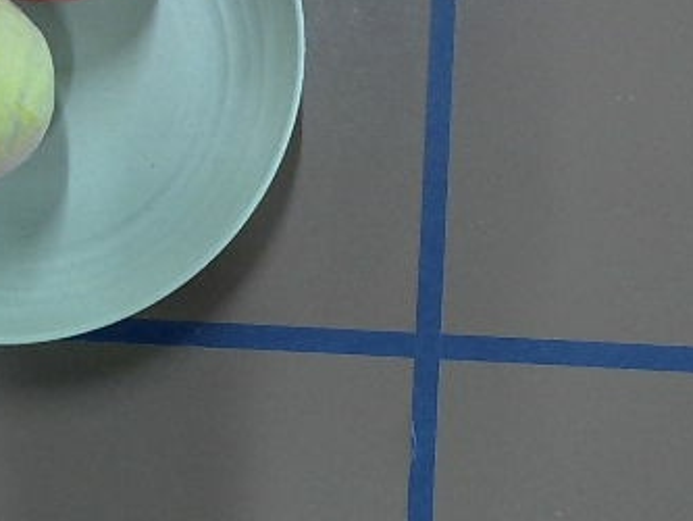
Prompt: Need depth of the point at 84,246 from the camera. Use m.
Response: About 0.38 meters from the camera.

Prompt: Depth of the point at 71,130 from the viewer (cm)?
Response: Somewhere near 39 centimeters.

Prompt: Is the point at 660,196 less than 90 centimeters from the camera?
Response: yep

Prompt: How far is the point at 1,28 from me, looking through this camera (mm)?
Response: Close to 331 millimeters.

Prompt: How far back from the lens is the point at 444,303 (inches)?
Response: I'd say 16 inches.

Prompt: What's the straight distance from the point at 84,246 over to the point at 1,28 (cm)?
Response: Best guess: 9 centimeters.

